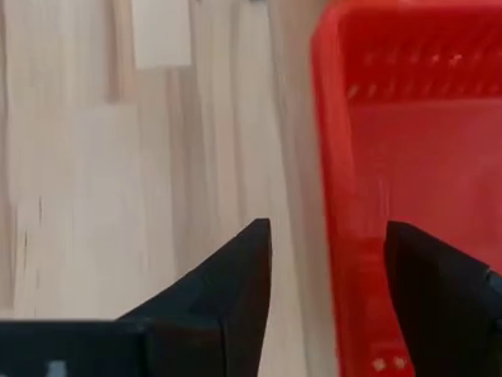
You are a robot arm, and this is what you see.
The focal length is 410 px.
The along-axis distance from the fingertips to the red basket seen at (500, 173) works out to 68 mm.
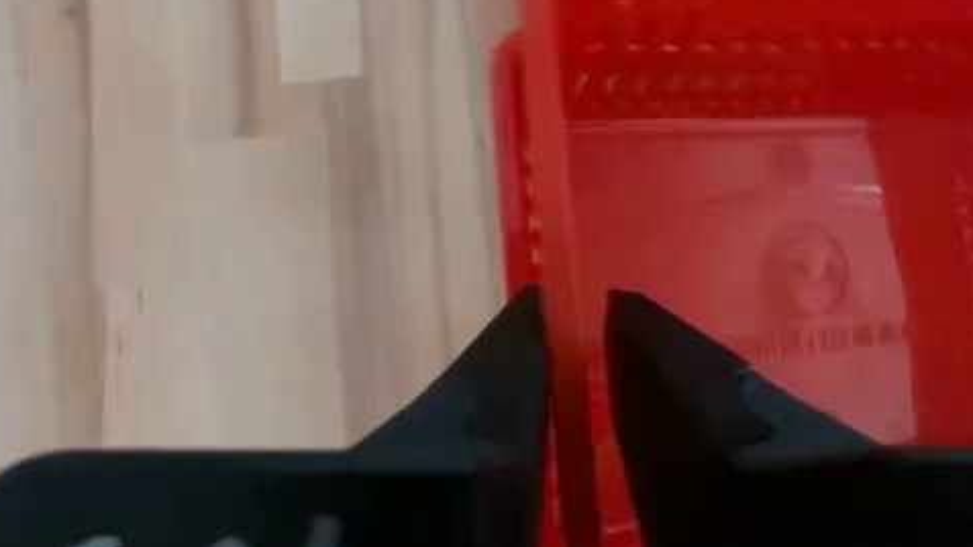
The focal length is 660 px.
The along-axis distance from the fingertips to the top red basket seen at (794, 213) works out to 71 mm.
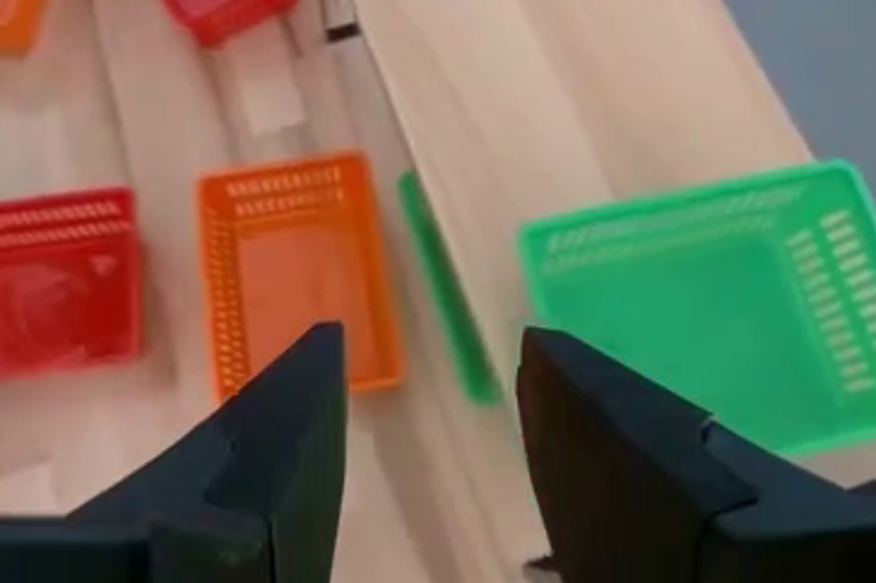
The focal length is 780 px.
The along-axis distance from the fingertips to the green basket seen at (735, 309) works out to 250 mm.
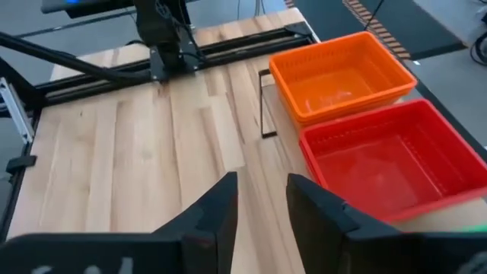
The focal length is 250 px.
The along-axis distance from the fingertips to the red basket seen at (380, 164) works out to 193 mm.
